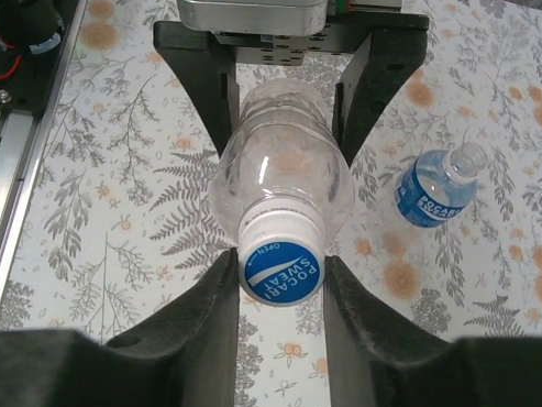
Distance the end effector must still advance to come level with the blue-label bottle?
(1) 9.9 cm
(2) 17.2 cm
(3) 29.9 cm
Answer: 2
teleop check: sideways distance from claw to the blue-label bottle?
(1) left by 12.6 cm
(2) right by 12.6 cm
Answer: 2
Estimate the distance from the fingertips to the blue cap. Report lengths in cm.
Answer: 1.1 cm
